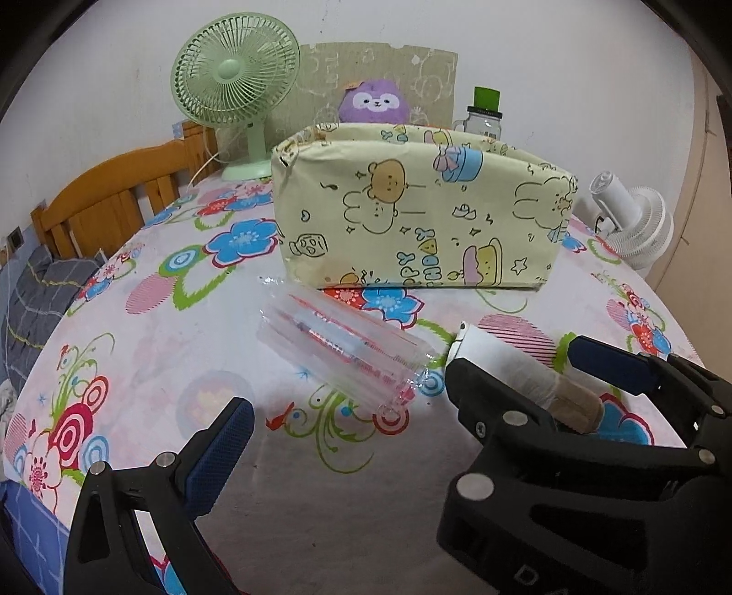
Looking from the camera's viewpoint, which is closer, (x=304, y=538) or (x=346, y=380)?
(x=304, y=538)

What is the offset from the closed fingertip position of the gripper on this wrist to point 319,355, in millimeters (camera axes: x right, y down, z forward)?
(-24, -17, 6)

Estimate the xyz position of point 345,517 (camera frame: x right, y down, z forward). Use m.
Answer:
(-0.009, 0.078, 0.091)

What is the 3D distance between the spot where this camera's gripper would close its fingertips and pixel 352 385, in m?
0.009

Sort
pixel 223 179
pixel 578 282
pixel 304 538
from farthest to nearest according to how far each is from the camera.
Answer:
1. pixel 223 179
2. pixel 578 282
3. pixel 304 538

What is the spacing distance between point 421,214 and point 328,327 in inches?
3.14

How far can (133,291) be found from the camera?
19.2 centimetres

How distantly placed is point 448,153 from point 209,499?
0.179m

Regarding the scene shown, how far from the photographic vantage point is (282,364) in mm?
145

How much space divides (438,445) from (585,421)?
0.250ft

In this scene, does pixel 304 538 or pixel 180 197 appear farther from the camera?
pixel 180 197

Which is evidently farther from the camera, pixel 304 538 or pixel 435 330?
pixel 435 330

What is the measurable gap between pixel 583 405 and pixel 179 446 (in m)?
0.199

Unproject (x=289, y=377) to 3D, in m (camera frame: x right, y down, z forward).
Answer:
(-0.041, 0.030, 0.140)

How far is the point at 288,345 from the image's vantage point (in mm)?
150

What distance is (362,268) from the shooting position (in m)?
0.174

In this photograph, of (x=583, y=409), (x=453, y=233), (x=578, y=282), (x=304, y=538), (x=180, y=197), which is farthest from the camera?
(x=180, y=197)

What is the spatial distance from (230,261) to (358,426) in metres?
0.182

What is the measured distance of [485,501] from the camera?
39 mm

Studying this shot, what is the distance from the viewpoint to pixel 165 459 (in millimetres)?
62

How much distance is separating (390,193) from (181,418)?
161mm

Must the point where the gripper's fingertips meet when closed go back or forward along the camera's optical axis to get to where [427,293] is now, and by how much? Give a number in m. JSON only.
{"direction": "forward", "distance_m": 0.059}

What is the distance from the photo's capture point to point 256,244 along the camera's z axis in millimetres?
241

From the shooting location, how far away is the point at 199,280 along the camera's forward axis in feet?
0.661

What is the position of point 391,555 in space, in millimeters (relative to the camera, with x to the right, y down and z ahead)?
(9, 89, 79)

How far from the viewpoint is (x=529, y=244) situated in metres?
0.164

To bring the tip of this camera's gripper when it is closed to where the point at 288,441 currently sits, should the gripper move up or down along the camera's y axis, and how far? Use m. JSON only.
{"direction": "down", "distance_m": 0.020}
